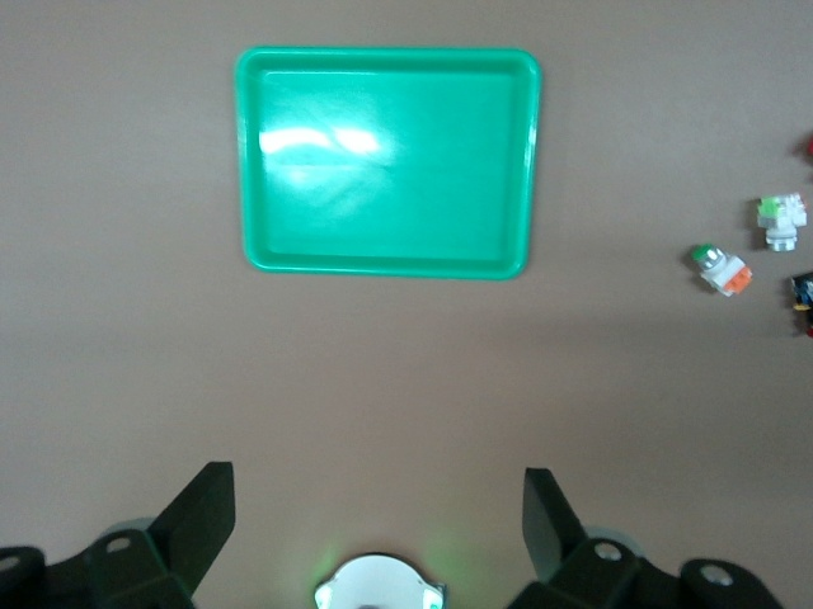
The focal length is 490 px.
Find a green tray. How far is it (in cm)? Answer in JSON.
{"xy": [388, 159], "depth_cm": 58.3}
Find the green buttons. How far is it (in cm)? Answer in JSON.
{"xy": [722, 269], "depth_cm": 56.9}
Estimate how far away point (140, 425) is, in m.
0.69
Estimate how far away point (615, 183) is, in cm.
57.7
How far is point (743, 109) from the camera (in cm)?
54.9
